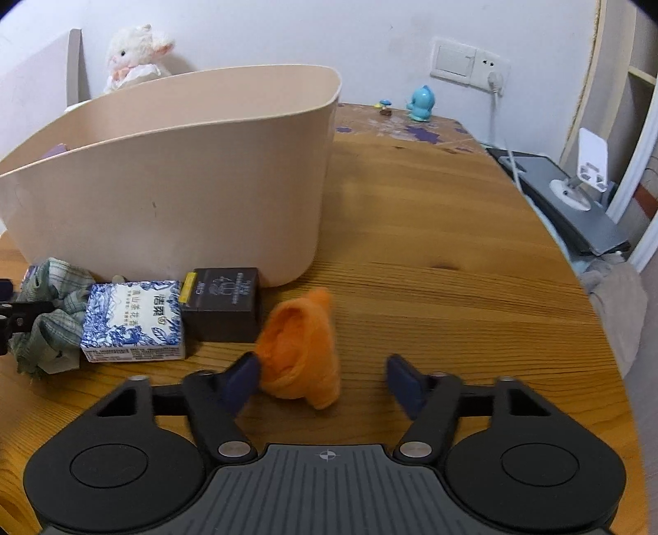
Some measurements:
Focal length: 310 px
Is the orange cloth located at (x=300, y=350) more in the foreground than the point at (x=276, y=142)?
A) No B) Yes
A
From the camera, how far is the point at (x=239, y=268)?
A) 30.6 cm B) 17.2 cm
B
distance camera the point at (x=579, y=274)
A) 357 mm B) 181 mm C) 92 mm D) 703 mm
A
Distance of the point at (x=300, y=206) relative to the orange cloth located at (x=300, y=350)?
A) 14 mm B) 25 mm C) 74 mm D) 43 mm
C
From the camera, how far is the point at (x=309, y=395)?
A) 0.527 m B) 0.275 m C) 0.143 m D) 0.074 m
C
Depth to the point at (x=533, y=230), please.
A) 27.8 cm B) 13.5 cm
A
